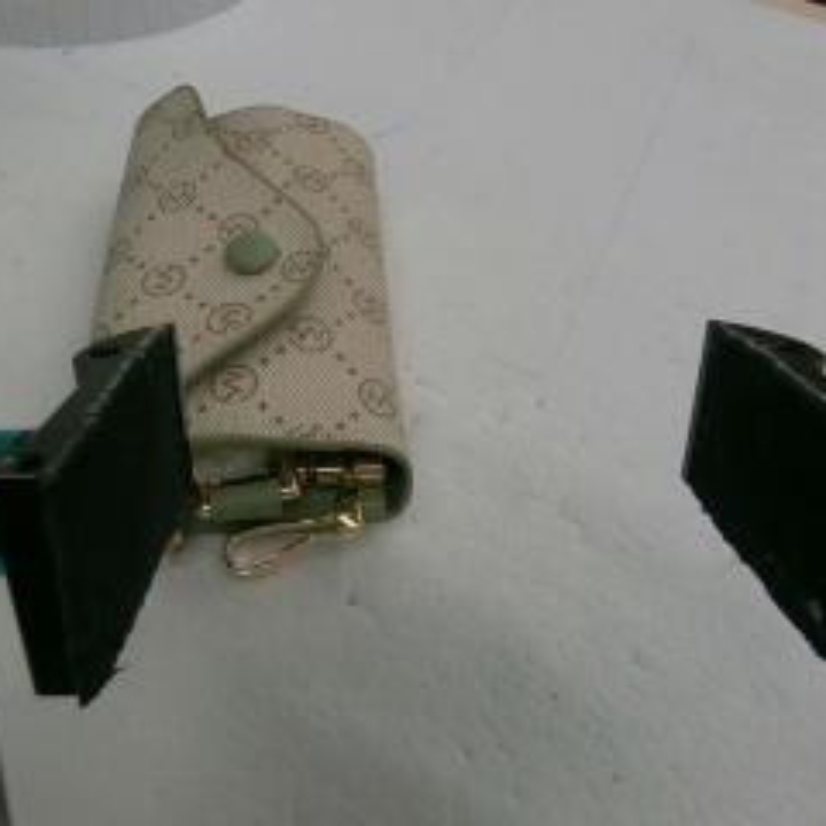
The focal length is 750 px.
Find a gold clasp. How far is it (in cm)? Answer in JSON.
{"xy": [339, 524], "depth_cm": 14.2}
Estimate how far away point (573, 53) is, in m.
0.28
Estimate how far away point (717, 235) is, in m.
0.22
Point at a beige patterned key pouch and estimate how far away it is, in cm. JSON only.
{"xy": [242, 259], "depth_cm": 14.4}
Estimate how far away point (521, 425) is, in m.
0.17
